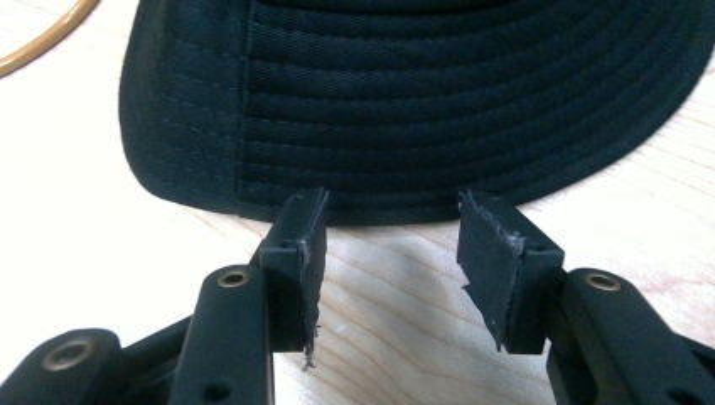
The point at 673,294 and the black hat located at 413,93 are 10.5 cm apart.
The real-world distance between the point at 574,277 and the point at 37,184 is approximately 17.7 cm.
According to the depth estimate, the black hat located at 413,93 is 11.2 cm from the camera.
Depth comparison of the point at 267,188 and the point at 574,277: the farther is the point at 267,188.
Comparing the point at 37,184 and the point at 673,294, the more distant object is the point at 37,184.
